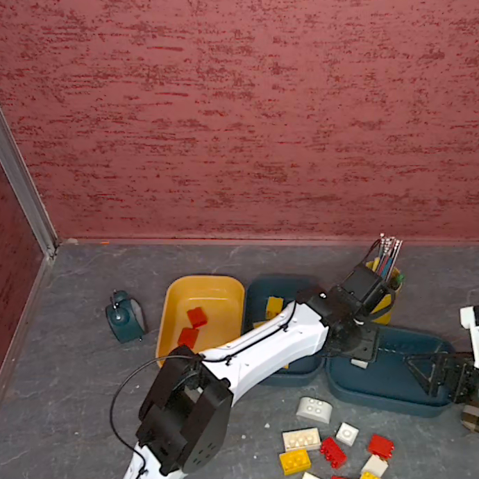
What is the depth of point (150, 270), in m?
1.194
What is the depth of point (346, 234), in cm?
127.7
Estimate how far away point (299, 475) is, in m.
0.873
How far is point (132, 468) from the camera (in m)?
0.611
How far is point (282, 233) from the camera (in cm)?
126.7
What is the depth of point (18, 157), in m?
1.087
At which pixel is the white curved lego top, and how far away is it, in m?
(309, 407), 0.944 m
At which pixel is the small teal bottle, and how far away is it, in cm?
(125, 316), 99.8 cm
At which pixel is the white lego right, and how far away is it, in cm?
(375, 464), 88.3 cm
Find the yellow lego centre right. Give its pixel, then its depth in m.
(296, 461), 0.890 m
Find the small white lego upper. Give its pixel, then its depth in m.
(346, 432), 0.927 m
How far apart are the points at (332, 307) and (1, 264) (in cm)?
75.6
